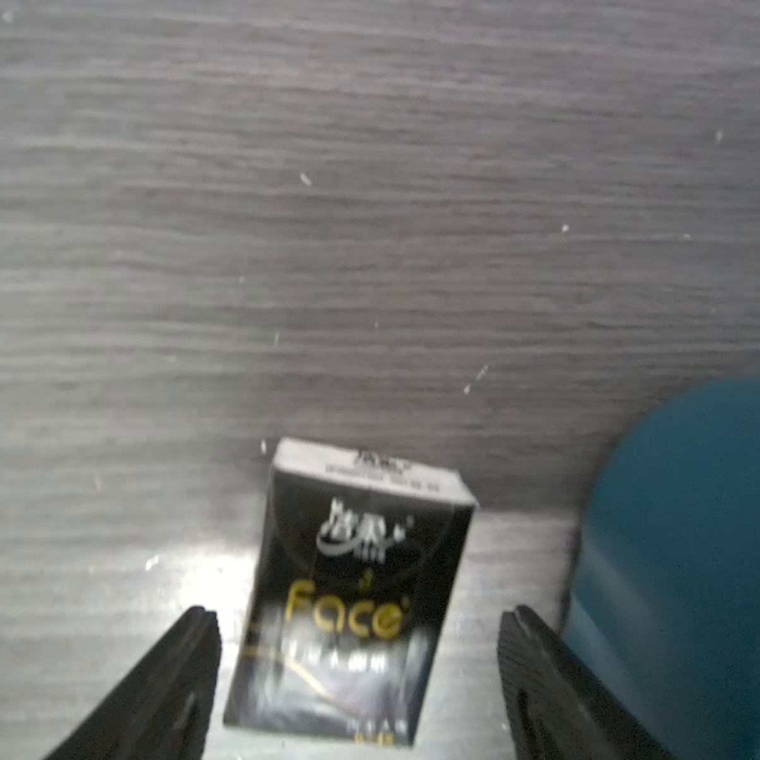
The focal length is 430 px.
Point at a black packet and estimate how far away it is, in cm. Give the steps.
Pixel: (366, 526)
Edges: (255, 580), (444, 615)
Apparent size = √((444 − 255)² + (615 − 580)²) = 192 px
True size ≈ 4.4 cm
Depth = focal length × true size / apparent size = 430 × 4.4 / 192 = 9.9 cm
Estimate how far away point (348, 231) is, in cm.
10.5
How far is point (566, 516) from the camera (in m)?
0.121
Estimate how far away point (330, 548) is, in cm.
9.4
